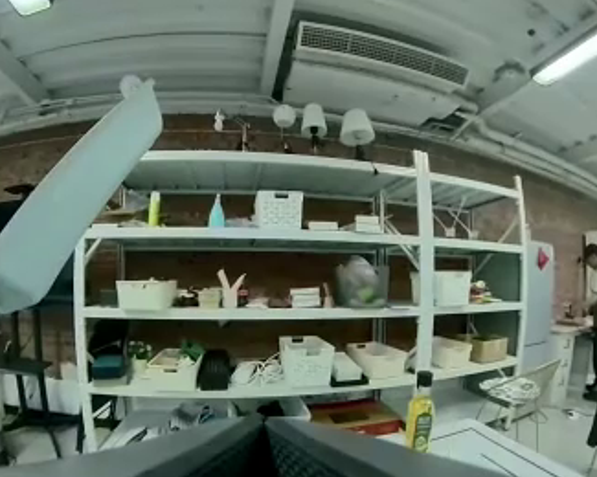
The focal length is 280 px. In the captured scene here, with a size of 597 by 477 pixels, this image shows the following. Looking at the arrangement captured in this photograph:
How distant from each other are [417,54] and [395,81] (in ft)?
0.835

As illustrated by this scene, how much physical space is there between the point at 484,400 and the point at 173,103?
3529 millimetres

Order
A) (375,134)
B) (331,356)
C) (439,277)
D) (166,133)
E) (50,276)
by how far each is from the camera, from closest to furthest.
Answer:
1. (50,276)
2. (331,356)
3. (439,277)
4. (166,133)
5. (375,134)

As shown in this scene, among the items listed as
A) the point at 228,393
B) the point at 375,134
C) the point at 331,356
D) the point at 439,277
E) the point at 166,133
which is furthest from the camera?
the point at 375,134

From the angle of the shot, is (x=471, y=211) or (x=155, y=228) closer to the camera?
(x=155, y=228)

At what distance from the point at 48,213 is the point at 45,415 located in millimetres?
2362

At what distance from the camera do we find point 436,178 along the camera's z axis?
178.0 cm

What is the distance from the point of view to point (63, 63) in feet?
5.380

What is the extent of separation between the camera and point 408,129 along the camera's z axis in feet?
7.829

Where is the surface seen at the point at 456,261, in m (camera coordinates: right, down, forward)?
(1.459, 0.176, 2.420)

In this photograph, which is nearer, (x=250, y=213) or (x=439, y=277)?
(x=439, y=277)

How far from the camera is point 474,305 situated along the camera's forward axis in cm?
170.4

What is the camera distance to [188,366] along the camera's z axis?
47.41 inches

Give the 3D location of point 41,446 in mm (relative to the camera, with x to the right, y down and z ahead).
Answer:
(-1744, 1376, 1066)

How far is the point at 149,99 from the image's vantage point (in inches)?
7.41

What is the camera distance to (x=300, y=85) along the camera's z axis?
1.977 m

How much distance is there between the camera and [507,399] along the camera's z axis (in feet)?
4.501

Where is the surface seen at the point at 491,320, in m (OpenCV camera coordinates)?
(1.720, 0.657, 2.156)

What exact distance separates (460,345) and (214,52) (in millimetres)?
2808

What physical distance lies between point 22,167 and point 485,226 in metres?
4.439

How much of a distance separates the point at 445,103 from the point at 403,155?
0.587 metres

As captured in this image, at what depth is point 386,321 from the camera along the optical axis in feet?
7.095

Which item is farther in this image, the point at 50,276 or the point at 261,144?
the point at 261,144
